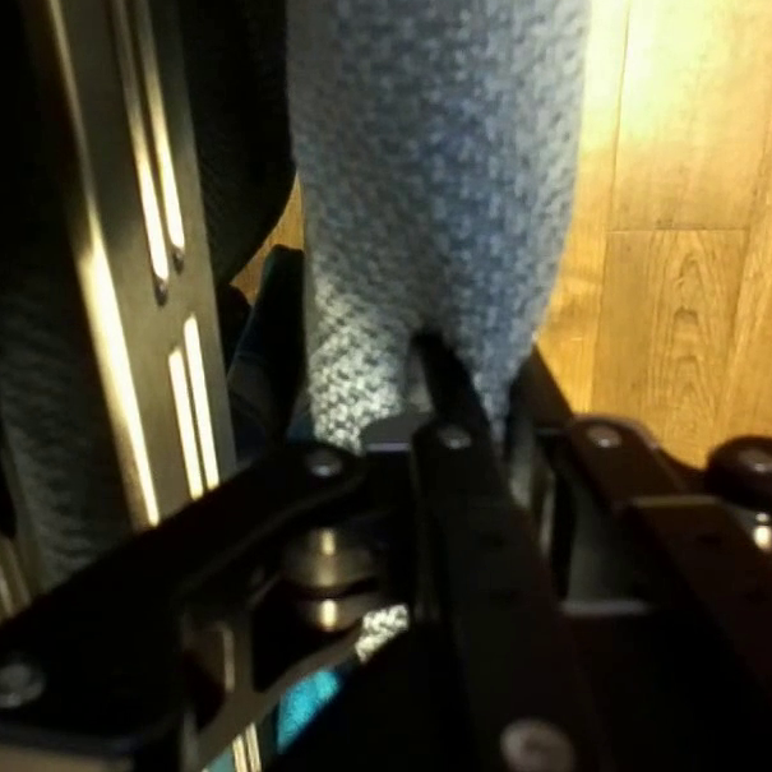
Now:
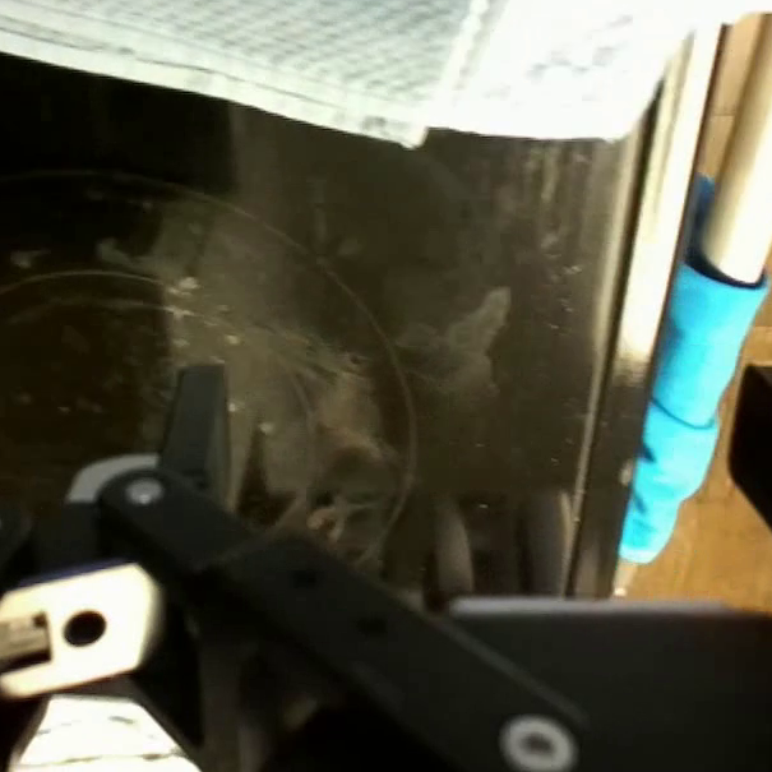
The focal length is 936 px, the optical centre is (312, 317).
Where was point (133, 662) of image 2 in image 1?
moved
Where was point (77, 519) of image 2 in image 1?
on the gripper
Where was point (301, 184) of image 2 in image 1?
out of view
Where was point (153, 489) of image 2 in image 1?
on the gripper
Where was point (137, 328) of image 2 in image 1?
out of view
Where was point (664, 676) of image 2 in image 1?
on the gripper
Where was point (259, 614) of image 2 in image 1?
on the gripper
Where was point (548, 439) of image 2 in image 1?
out of view
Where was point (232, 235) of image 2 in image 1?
out of view
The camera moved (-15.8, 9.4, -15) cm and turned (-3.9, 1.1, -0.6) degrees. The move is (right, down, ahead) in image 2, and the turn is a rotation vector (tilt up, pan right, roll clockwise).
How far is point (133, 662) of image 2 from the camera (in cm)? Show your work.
In image 1: it moved, so can't triangulate
Depth ≈ 11.6 cm
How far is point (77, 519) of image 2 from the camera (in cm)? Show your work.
In image 1: it moves with the camera, so can't triangulate
Depth ≈ 11.7 cm
